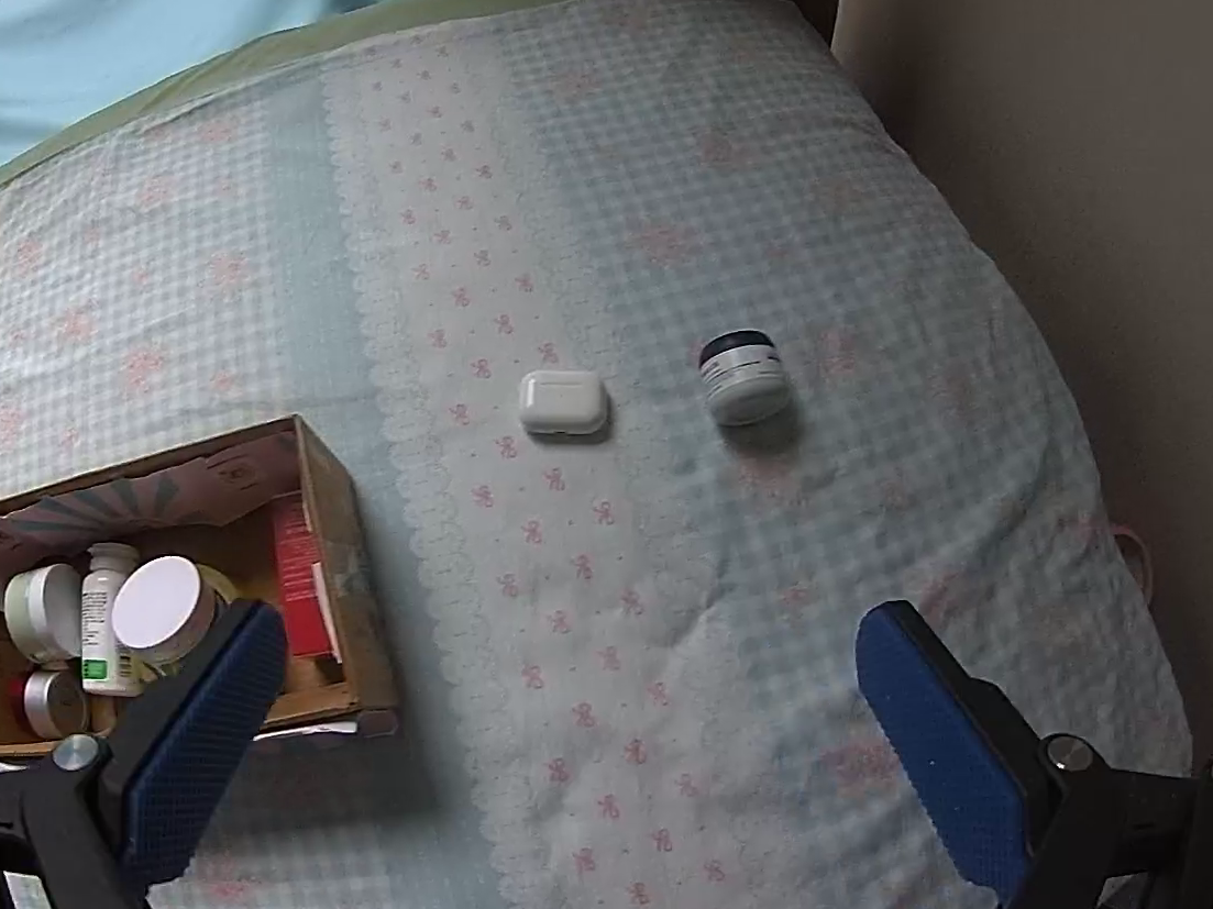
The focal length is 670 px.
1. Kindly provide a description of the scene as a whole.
A pale fabric cover with blue checks, pink flowers and lace-like bands is spread across most of the view. A small white case and a white jar with a dark lid lie on it, while an open cardboard box of containers stands on the left. Two gripper jaws with blue pads extend into the view from the lower corners.
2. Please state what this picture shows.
The picture shows a gripper with two blue-padded jaws above a patterned fabric surface that holds several small items and an open box.
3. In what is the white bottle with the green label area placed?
It is inside the open cardboard box.
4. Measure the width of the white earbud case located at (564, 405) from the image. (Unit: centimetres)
5.9
